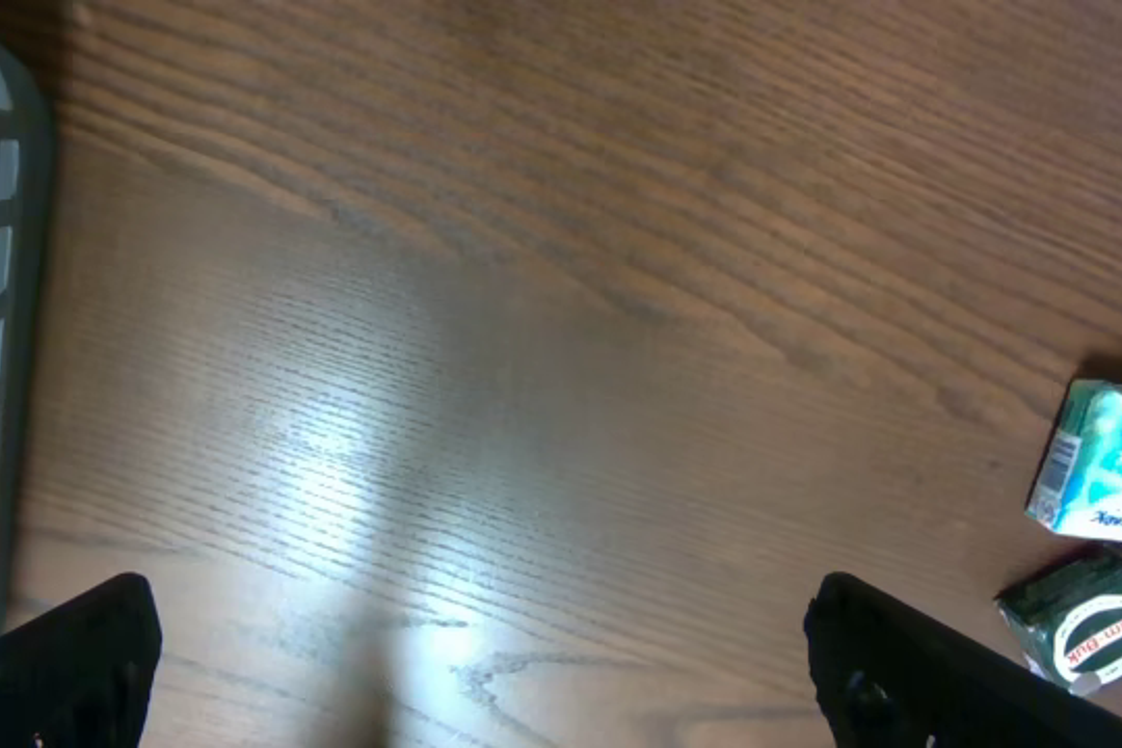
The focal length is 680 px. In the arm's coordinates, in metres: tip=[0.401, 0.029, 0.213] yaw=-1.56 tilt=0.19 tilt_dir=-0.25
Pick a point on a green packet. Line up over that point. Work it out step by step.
Green packet: pixel (1083, 497)
Where the gripper would land: (449, 321)
Offset right in the picture ≈ 0.309 m
Offset up in the picture ≈ -0.083 m
Picture right, in the arm's axes = (cos(yaw), sin(yaw)) = (cos(-1.56), sin(-1.56)) = (0.011, -1.000)
Picture up, in the arm's axes = (-sin(yaw), cos(yaw)) = (1.000, 0.011)
Move = offset right · picture right + offset up · picture up = 0.309 · (0.011, -1.000) + (-0.083) · (1.000, 0.011) = (-0.080, -0.310) m
Target = tip + move = (0.401, 0.029) + (-0.080, -0.310) = (0.321, -0.281) m
Length of the move = √((-0.080)² + (-0.310)²) = 0.320 m
Already lined up (within 0.02 m)? 0.320 ≥ 0.02, so no
